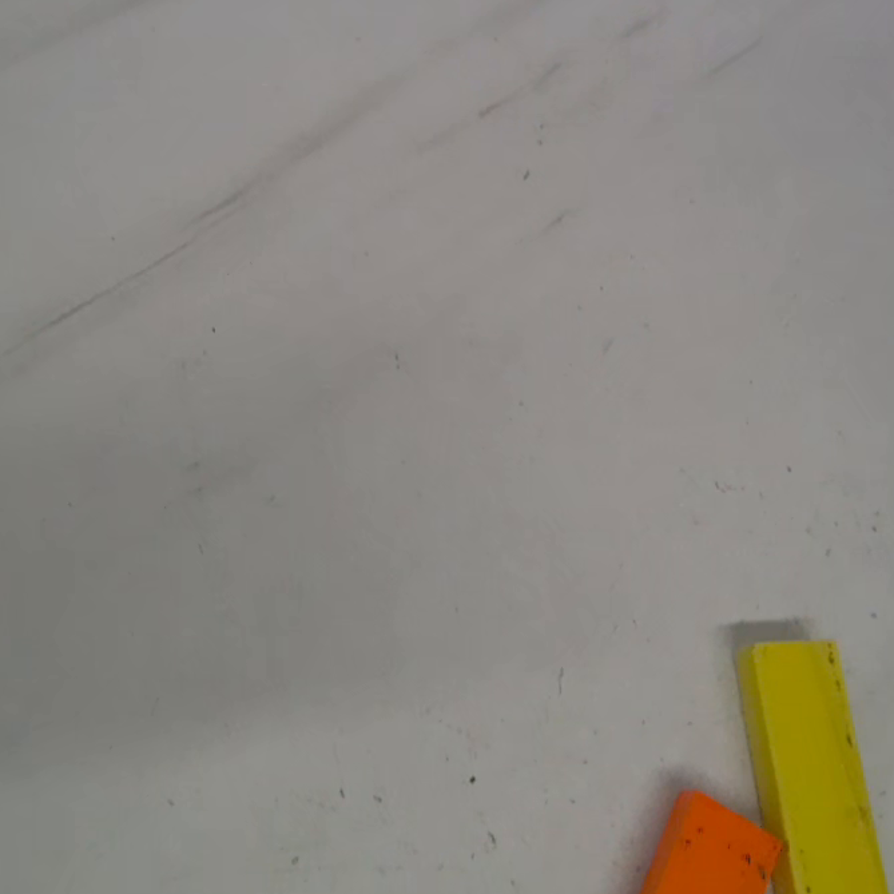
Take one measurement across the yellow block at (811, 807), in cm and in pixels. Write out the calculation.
Actual span ≈ 3.3 cm
Edge pixels: (763, 816), (869, 798)
Span in pixels = sqrt((869 - 763)^2 + (816 - 798)^2) = 108 px
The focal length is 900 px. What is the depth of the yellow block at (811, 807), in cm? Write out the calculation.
Depth = focal length * actual span / span in pixels = 900 * 3.3 / 108 = 27.5 cm
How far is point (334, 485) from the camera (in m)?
0.292
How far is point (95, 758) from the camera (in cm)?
25.6
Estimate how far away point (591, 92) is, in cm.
36.1
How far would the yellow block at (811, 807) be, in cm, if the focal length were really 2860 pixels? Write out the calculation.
Depth = focal length * actual span / span in pixels = 2860 * 3.3 / 108 = 87.4 cm
